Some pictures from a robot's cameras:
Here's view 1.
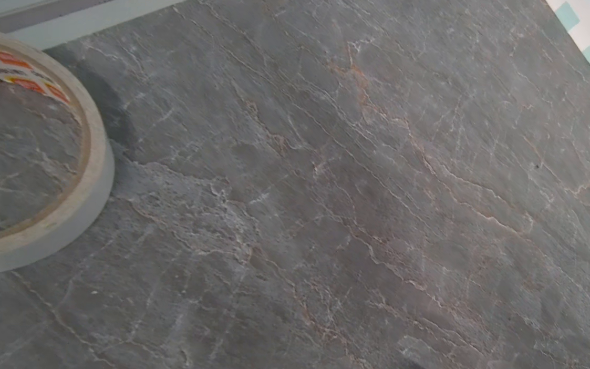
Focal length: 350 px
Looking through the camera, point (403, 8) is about 0.302m away.
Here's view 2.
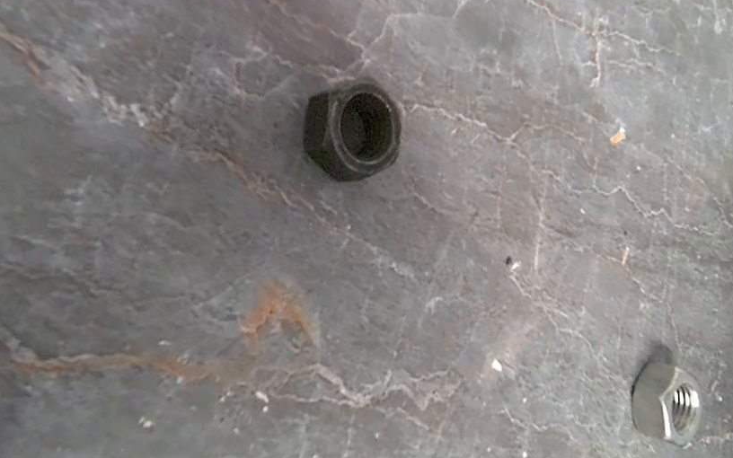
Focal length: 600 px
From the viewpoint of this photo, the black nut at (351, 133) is 0.143m away.
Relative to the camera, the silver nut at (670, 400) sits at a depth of 0.214m.
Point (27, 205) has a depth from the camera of 0.110m.
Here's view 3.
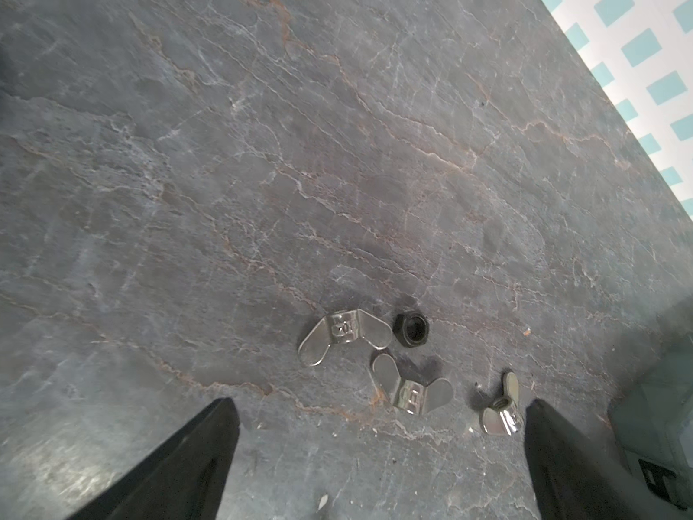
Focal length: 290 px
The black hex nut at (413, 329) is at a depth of 0.196m.
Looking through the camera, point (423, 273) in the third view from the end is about 0.220m away.
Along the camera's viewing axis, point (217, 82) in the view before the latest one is 0.130m out.
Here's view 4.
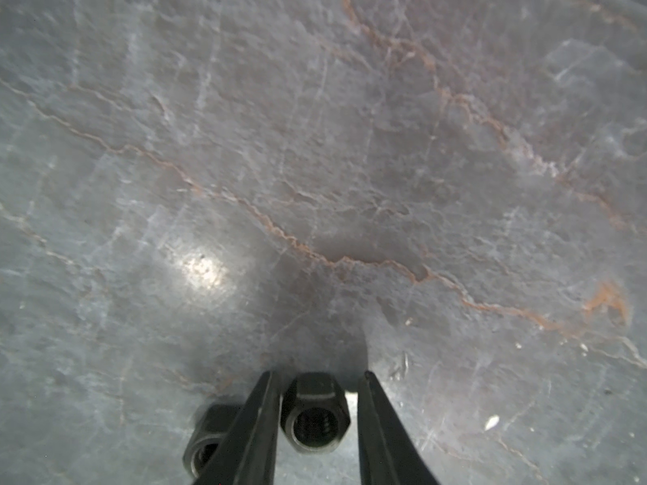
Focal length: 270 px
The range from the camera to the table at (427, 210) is 0.088m.
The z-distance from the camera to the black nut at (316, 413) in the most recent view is 0.093m.
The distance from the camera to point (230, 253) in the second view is 0.134m.
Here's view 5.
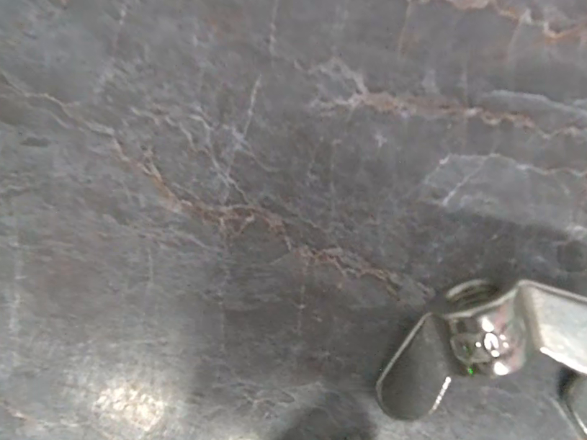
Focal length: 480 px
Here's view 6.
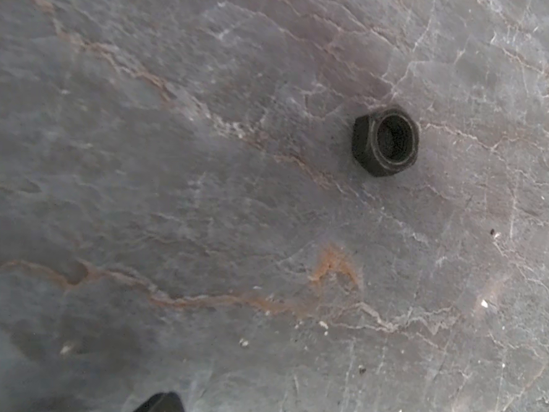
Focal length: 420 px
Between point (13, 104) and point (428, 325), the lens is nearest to point (13, 104).
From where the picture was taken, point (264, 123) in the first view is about 0.229m away.
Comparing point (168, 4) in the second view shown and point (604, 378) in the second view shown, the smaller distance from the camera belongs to point (168, 4) in the second view shown.
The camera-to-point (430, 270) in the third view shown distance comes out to 0.211m.
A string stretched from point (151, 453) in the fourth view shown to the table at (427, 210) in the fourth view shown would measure 0.128m.
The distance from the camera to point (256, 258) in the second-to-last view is 0.115m.
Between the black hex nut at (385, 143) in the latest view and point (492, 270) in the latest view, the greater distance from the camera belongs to point (492, 270) in the latest view.
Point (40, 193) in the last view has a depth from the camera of 0.116m.
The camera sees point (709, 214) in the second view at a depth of 0.249m.
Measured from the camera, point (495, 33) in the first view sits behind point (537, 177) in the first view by 0.050m.
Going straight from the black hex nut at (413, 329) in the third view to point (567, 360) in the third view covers 0.163m.
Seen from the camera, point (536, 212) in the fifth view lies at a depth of 0.115m.
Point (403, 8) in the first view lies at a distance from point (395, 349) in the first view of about 0.258m.
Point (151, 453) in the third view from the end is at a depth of 0.101m.
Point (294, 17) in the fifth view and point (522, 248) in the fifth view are 0.072m apart.
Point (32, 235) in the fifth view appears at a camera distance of 0.114m.
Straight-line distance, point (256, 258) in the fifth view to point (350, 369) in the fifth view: 0.035m.
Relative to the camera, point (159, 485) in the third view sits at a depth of 0.075m.
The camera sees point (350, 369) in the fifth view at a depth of 0.117m.
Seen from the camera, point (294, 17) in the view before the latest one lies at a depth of 0.112m.
